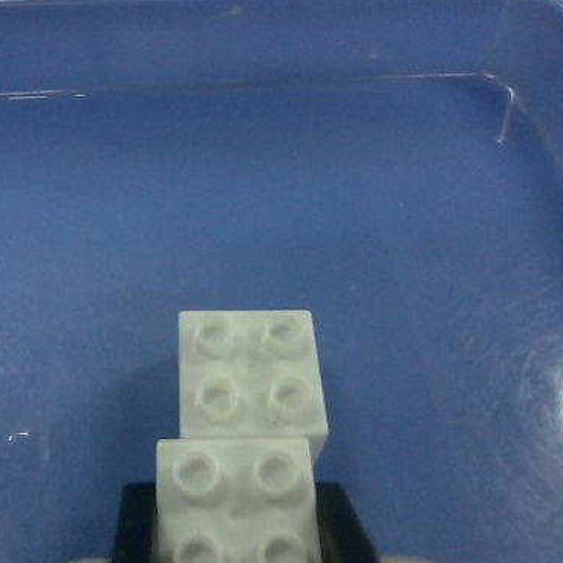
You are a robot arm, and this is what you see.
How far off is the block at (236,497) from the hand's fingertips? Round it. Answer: 3cm
